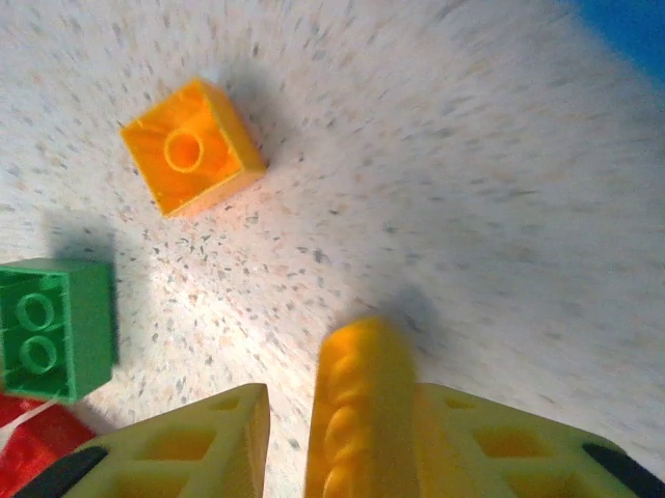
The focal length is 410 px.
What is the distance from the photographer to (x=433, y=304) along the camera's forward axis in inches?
5.42

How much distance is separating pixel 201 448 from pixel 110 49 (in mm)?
145

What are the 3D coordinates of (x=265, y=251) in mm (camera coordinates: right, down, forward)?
(-25, -1, 146)

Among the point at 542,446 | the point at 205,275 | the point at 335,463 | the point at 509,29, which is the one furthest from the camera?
the point at 205,275

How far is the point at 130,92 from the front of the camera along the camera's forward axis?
14.7cm

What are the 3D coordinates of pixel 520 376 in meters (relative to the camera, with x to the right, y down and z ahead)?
(0.062, 0.041, 0.136)

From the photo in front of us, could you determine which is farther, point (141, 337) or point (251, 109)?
point (141, 337)

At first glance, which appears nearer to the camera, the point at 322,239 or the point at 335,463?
the point at 335,463

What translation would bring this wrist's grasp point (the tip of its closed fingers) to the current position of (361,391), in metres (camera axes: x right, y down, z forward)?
(0.006, 0.003, 0.016)

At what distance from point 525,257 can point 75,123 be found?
6.67 inches

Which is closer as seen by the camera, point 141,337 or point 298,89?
point 298,89

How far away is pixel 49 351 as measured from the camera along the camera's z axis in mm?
148

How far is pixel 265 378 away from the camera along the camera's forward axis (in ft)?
0.504

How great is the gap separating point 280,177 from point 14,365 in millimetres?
121

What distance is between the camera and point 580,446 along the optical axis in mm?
62

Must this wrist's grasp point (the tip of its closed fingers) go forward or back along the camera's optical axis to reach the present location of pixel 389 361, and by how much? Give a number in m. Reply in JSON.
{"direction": "forward", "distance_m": 0.029}

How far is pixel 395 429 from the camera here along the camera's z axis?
4.18 inches

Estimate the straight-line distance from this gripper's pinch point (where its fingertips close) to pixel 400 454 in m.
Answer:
0.025

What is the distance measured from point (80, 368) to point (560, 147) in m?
0.178

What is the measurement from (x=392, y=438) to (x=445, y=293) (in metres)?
0.052

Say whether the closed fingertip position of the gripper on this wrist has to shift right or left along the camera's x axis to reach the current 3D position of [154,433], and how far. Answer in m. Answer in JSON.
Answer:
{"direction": "left", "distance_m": 0.032}

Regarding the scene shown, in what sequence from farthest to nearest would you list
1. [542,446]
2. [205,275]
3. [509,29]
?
[205,275]
[509,29]
[542,446]

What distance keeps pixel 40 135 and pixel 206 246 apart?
80 millimetres

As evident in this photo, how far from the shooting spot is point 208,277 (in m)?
0.152

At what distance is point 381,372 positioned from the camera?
117mm

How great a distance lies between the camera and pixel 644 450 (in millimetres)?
131

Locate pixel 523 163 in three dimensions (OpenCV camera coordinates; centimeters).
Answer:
(5.9, -2.8, 12.6)
